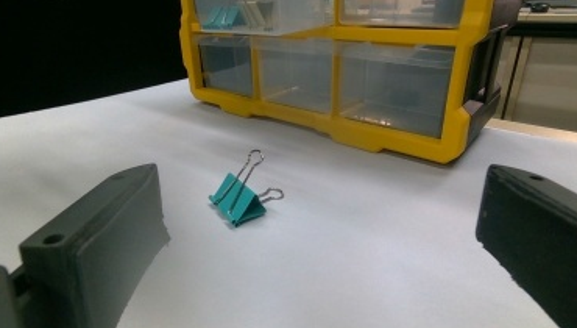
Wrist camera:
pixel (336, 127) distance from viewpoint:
368 millimetres
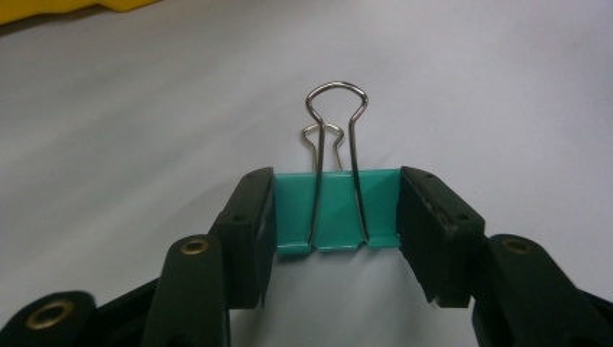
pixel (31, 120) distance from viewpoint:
126 millimetres
